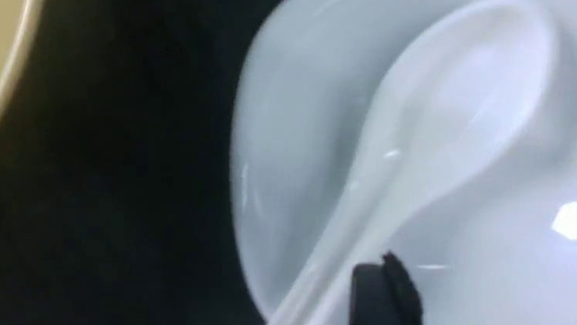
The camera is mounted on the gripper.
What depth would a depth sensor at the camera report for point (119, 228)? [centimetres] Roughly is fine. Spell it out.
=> Twenty-five centimetres
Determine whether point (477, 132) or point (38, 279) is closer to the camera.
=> Point (477, 132)
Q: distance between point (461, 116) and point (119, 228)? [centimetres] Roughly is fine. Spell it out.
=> Twelve centimetres
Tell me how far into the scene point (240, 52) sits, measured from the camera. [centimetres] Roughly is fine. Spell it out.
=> Twenty-three centimetres
